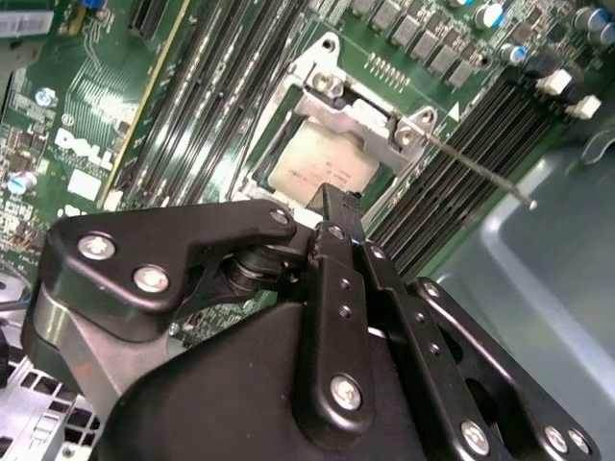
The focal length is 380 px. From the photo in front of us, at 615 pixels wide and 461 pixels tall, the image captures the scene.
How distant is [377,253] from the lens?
0.420 ft

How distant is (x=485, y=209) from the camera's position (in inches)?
7.98

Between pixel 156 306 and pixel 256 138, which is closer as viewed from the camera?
pixel 156 306

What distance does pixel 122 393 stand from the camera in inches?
2.29

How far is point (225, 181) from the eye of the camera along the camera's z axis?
186mm

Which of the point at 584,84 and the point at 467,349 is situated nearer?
the point at 467,349

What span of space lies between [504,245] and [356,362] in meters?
0.151

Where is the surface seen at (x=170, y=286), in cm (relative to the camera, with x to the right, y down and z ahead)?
(-2.5, 1.1, 7.0)

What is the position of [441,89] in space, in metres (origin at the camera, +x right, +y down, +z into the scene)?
(0.061, -0.063, 0.171)

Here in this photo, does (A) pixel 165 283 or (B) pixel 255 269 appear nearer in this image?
(A) pixel 165 283

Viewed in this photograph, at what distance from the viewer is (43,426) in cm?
21.8

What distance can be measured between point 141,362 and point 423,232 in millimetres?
169

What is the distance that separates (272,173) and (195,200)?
4.2 cm

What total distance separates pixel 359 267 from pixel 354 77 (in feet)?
0.299

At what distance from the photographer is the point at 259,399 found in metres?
0.063

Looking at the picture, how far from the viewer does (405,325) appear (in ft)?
0.294

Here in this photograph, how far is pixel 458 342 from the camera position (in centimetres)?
10.5

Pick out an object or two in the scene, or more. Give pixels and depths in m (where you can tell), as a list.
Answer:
- cpu cover (369, 115): 0.164 m
- thin locking lever (481, 173)
